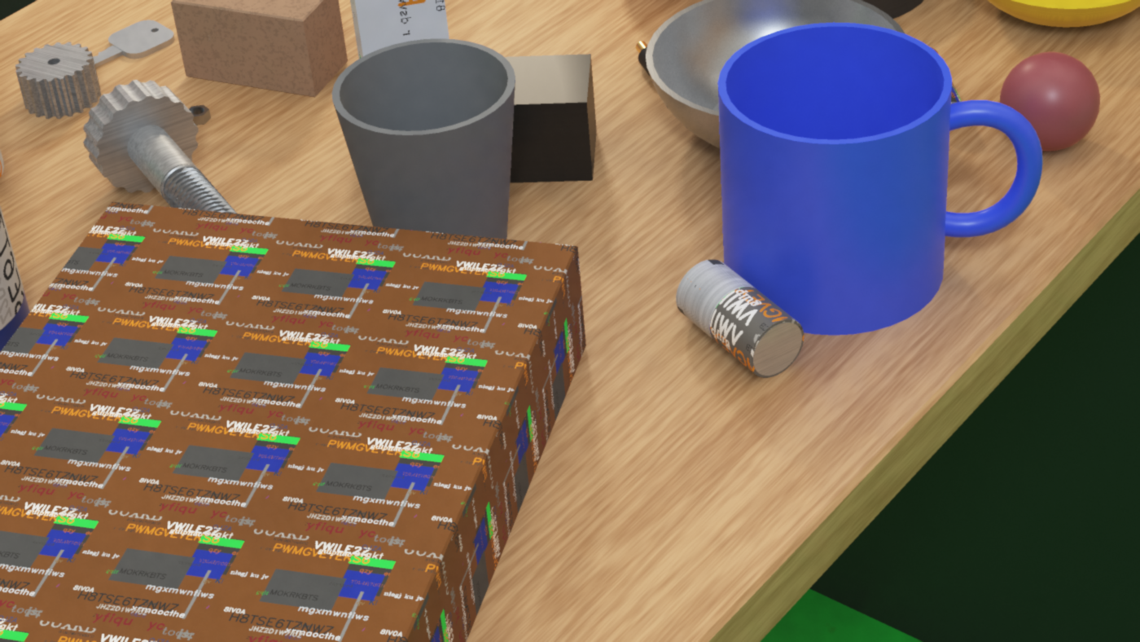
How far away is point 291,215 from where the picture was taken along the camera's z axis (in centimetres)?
93.7

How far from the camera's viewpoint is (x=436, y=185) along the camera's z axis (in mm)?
843

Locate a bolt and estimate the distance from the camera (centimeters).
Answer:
(150, 146), 92.8 centimeters

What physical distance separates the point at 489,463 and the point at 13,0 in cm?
180.0

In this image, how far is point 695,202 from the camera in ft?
3.027

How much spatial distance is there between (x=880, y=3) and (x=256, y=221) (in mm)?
347

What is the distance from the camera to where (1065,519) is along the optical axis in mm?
1462

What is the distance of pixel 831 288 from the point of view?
828mm

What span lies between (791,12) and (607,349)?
228 millimetres

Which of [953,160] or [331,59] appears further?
[331,59]

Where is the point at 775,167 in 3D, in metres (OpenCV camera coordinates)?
(0.077, -0.058, 0.804)

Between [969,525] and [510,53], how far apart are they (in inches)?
25.44

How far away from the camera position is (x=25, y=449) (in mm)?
743

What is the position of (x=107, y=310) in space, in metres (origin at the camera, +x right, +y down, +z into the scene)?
(-0.175, -0.004, 0.805)

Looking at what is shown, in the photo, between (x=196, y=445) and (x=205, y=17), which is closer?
(x=196, y=445)

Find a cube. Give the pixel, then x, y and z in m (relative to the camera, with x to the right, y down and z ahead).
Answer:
[553,119], at (-0.007, -0.087, 0.923)

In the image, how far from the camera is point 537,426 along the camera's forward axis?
78.7 cm

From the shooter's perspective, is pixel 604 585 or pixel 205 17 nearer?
pixel 604 585

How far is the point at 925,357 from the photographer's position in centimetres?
82.8
